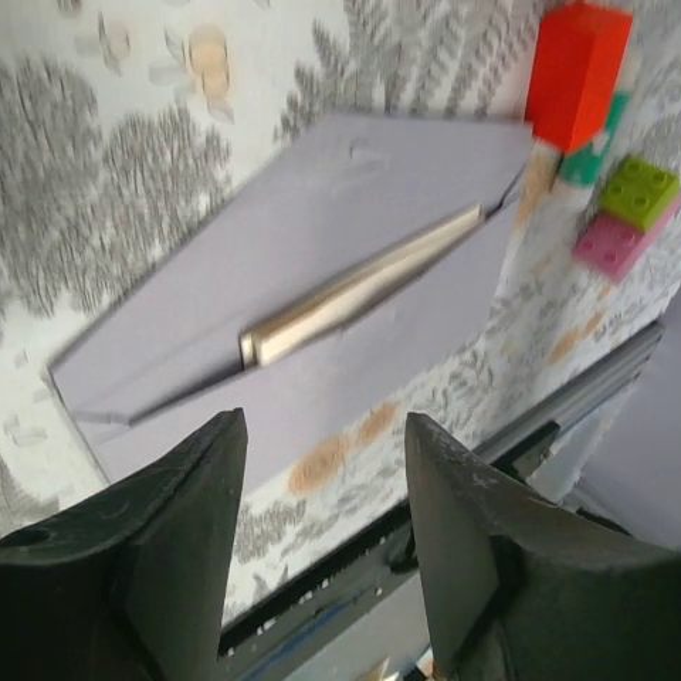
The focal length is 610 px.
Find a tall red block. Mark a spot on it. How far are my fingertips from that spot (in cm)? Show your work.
Where the fingertips would meet: at (320, 424), depth: about 14.9 cm
Tall red block: at (576, 58), depth: about 23.5 cm
Forward = object depth - fingertip depth = 23.5 - 14.9 = 8.6 cm
Right of the fingertips: about 9.8 cm
Down from the fingertips: about -13.0 cm
Total distance = sqrt(forward^2 + right^2 + down^2) = sqrt(8.6^2 + 9.8^2 + (-13.0)^2) = 18.4 cm
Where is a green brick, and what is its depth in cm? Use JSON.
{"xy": [640, 187], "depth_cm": 35.7}
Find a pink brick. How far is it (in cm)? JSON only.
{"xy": [610, 244], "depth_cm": 37.5}
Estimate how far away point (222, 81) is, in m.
0.163
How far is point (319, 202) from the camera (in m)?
0.213
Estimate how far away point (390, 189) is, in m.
0.234
